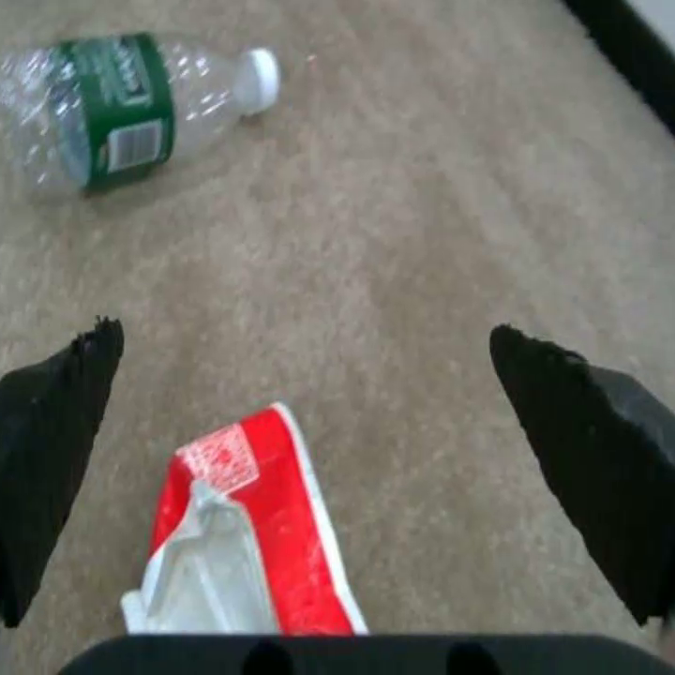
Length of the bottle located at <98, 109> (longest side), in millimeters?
I make the bottle located at <98, 109> about 188 mm.
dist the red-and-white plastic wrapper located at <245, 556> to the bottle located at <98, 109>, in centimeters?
Roughly 19.3 cm in a straight line.
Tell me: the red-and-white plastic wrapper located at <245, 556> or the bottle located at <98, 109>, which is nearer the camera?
The red-and-white plastic wrapper is nearer.
